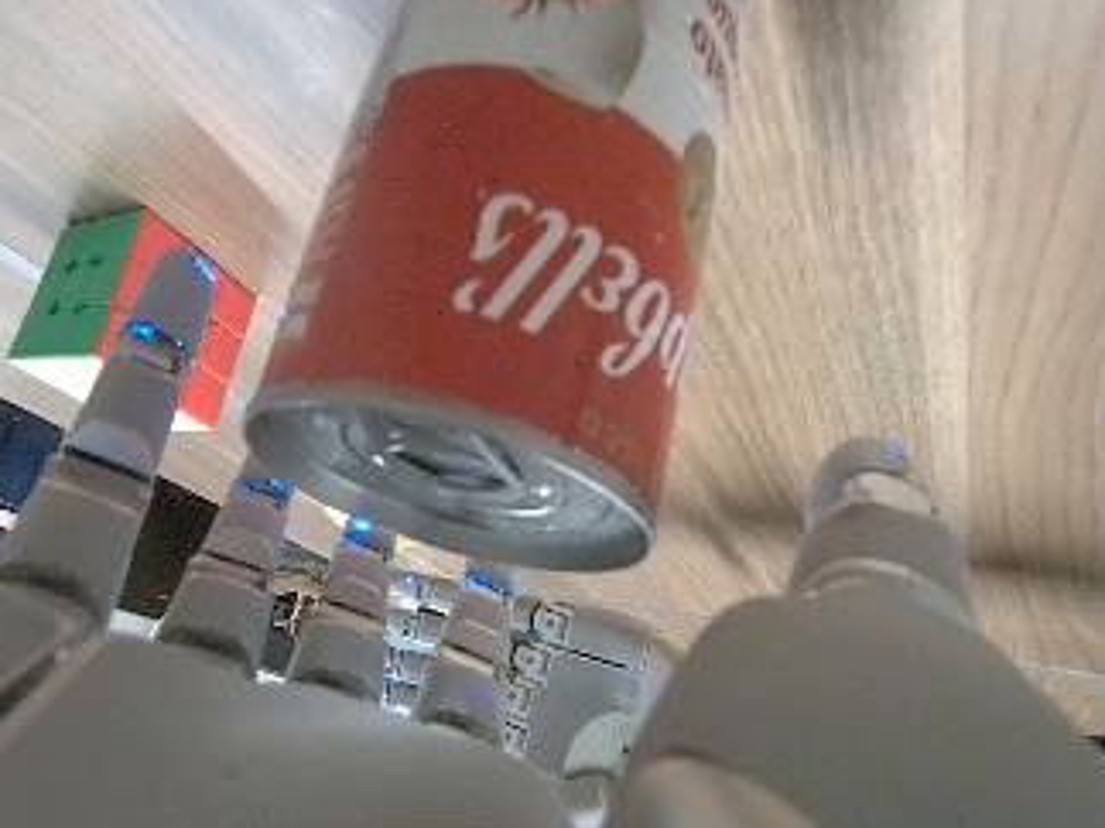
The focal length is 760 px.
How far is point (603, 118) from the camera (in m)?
0.104
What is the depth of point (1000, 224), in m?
0.173
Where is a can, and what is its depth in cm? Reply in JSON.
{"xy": [466, 395], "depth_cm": 9.2}
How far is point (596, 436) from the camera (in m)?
0.097
